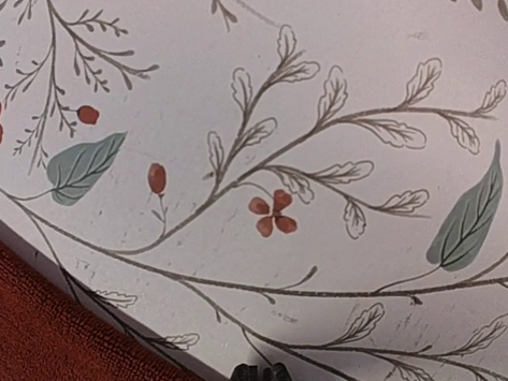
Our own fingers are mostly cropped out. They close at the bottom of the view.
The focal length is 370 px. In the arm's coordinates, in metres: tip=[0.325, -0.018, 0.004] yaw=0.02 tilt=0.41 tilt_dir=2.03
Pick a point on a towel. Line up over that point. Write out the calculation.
Towel: at (17, 369)
Spot straight below the gripper: (260, 375)
Error right in the image ≈ -0.095 m
Error up in the image ≈ -0.017 m
Image right, in the arm's axes = (cos(yaw), sin(yaw)) = (cos(0.02), sin(0.02)) = (1.000, 0.020)
Image up, in the arm's axes = (-sin(yaw), cos(yaw)) = (-0.020, 1.000)
Move = error right × image right + error up × image up = -0.095 × (1.000, 0.020) + (-0.017) × (-0.020, 1.000) = (-0.095, -0.019) m
Target = tip + move = (0.325, -0.018) + (-0.095, -0.019) = (0.230, -0.037) m
Distance to move = √((-0.095)² + (-0.019)²) = 0.097 m
Already lined up (within 0.02 m)? 0.097 ≥ 0.02, so no
